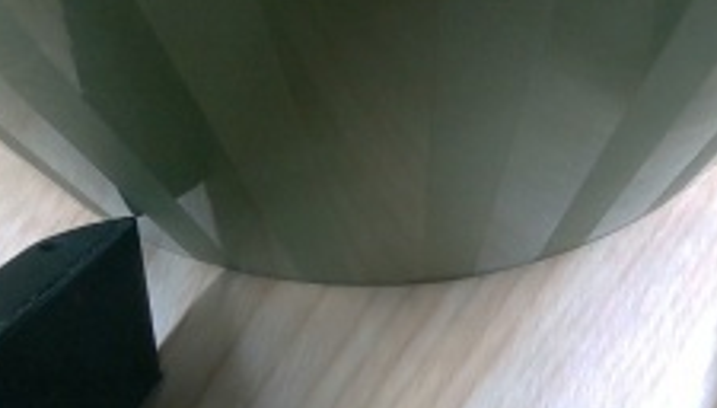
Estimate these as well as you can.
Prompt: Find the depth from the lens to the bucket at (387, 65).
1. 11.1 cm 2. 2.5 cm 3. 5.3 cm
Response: 3.

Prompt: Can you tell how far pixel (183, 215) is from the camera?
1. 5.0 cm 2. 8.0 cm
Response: 2.

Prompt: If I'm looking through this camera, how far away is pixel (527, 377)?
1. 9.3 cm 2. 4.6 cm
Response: 1.

